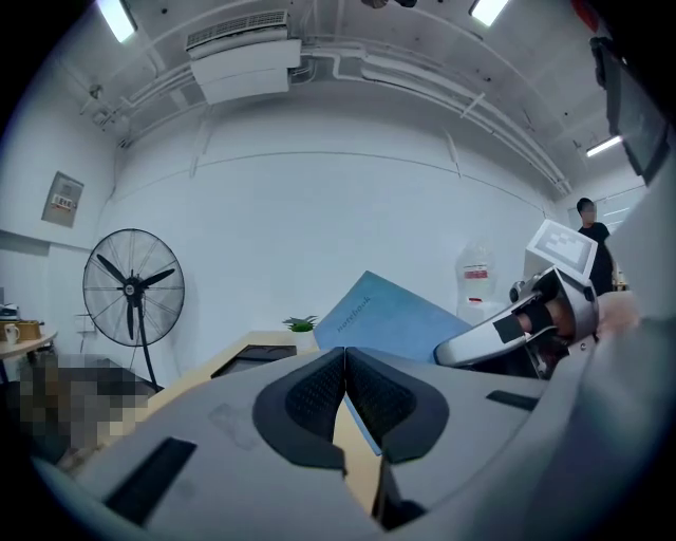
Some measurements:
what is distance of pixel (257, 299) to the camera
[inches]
38.7

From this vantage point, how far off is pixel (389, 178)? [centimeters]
116.0

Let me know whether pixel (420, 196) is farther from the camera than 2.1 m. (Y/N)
N

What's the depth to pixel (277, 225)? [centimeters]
103.4

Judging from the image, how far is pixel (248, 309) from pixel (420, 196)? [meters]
1.567

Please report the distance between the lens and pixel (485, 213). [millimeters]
1262

